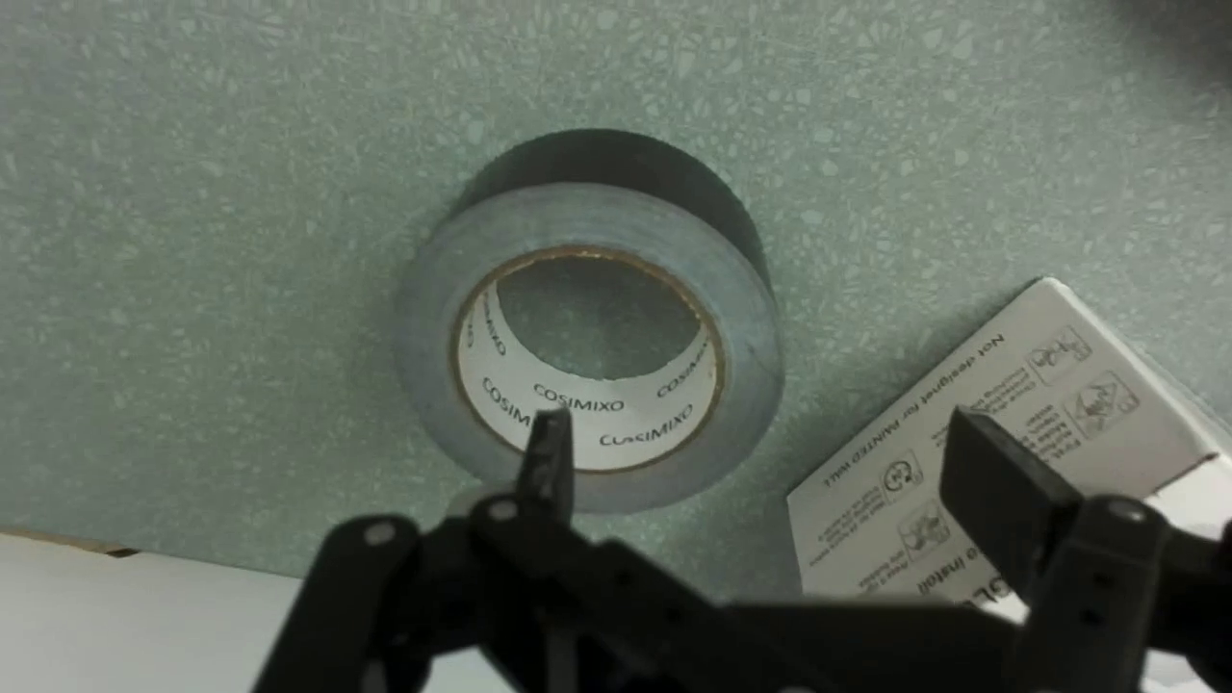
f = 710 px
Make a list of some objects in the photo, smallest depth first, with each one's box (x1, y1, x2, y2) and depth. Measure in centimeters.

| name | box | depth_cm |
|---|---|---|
| gray duct tape roll | [397, 131, 783, 512] | 23.0 |
| white cardboard box | [787, 278, 1232, 603] | 23.7 |

